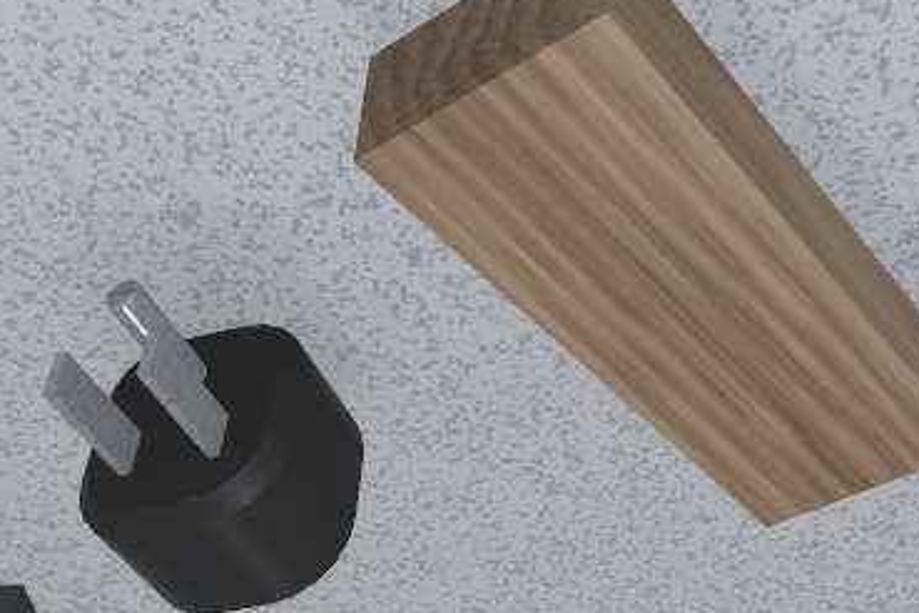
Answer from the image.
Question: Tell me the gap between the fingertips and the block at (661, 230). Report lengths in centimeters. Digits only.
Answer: 4.4

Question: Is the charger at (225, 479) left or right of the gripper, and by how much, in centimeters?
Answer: 3.5 left

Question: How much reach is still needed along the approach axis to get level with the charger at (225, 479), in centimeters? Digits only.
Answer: 2.7

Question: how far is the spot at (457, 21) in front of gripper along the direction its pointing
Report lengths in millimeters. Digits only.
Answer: 50

